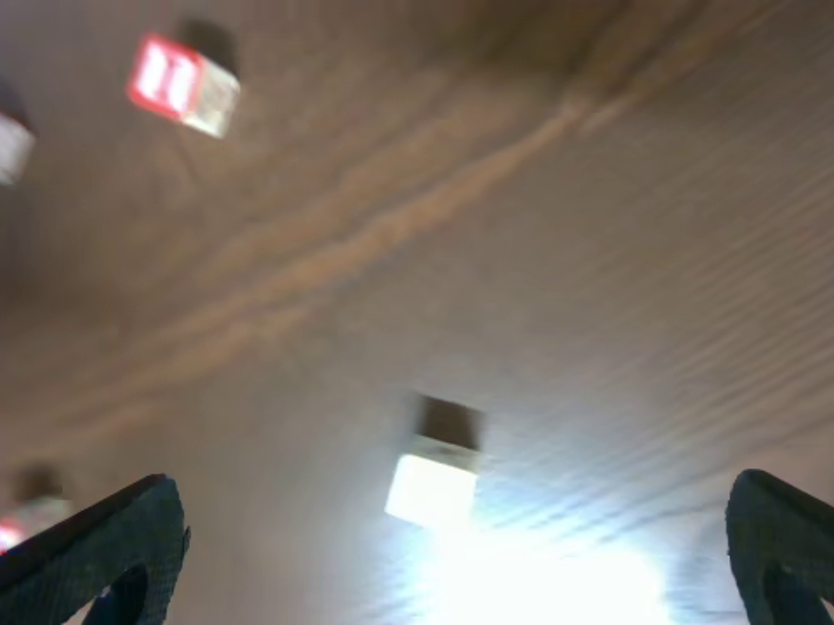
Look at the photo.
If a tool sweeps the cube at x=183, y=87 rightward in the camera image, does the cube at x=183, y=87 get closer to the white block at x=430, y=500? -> yes
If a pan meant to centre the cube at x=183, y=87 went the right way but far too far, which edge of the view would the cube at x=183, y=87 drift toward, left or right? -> right
